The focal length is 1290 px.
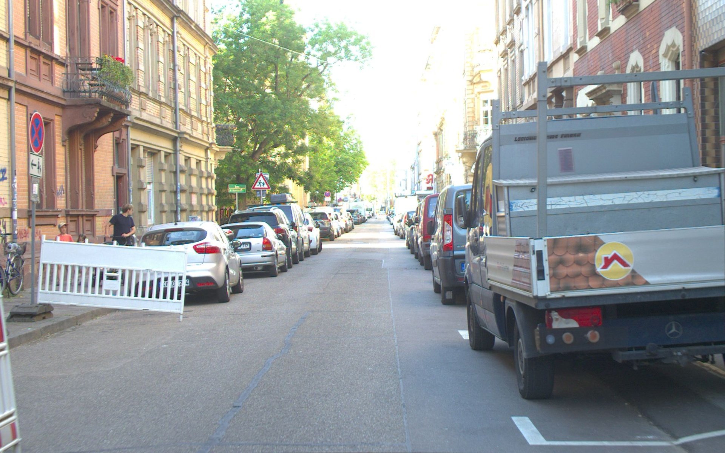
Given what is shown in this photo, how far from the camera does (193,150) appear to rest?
1760 inches

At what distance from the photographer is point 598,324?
912 cm

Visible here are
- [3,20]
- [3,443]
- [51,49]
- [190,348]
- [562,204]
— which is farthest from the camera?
[51,49]

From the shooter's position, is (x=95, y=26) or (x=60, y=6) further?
(x=95, y=26)

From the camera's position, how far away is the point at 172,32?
41870mm

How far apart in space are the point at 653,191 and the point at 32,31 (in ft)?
58.1

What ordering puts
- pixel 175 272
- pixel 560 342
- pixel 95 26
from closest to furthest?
pixel 560 342
pixel 175 272
pixel 95 26

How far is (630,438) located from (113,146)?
2585 centimetres

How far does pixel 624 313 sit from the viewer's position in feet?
36.4

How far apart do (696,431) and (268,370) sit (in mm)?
4680

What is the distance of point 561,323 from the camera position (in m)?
9.15

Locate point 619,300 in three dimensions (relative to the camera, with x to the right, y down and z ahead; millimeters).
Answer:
(1790, 541, 8939)

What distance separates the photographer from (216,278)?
72.6 feet

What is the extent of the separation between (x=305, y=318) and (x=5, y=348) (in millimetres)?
9916

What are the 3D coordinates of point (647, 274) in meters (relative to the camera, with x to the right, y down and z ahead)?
(1.98, 0.36, 8.91)

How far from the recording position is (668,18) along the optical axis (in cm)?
2280

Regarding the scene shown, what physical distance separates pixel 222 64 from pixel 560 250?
4626 centimetres

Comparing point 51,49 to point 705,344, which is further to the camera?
point 51,49

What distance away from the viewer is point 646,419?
930 cm

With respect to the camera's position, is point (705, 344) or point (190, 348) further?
point (190, 348)

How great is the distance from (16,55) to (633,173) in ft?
53.1

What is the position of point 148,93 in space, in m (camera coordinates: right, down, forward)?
(-6.15, -3.70, 37.61)

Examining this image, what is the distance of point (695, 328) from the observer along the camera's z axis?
9240 millimetres
